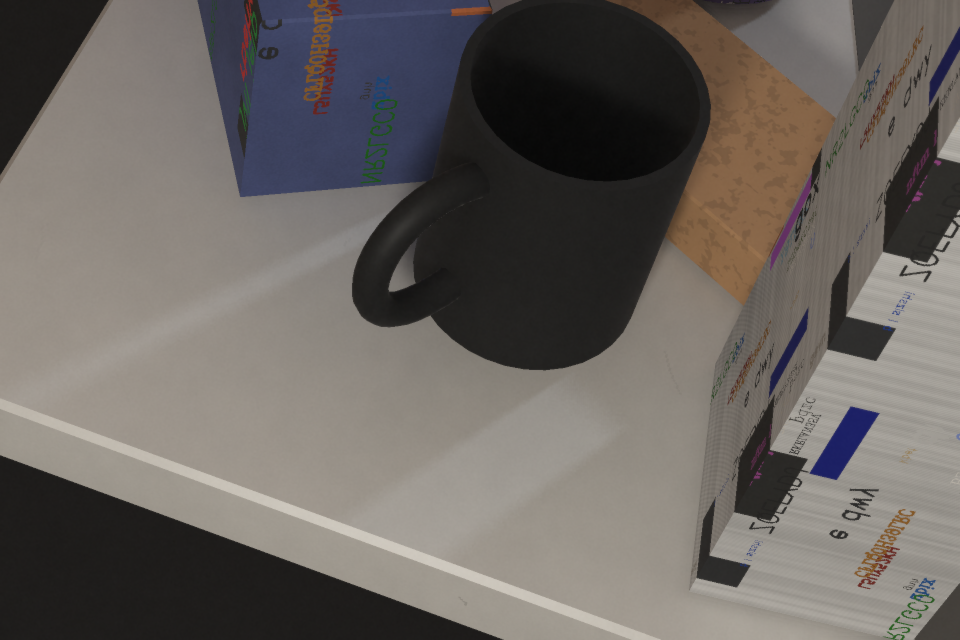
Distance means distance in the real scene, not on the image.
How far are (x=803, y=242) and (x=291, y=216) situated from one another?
0.166 meters

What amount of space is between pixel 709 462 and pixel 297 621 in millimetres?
756

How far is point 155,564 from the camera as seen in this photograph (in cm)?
126.7

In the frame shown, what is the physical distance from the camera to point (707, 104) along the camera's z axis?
20.44 inches

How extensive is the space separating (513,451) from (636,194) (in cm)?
8.9

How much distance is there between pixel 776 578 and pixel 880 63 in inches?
5.73

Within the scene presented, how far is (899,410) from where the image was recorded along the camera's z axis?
0.447m

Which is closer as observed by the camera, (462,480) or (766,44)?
(462,480)

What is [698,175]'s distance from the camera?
23.03 inches

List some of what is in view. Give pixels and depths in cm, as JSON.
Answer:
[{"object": "mug", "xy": [530, 225], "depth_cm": 51.1}]

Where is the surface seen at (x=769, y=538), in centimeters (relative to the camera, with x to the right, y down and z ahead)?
(7.5, 5.6, 50.1)

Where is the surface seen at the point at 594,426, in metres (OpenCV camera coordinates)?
(0.033, 0.031, 0.557)

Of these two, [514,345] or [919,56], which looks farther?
[514,345]

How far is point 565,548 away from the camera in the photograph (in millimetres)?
532

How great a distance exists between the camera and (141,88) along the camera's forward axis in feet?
1.964

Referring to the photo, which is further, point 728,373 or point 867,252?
point 728,373

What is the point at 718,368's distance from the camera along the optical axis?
0.567m

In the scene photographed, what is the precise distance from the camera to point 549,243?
0.515 m
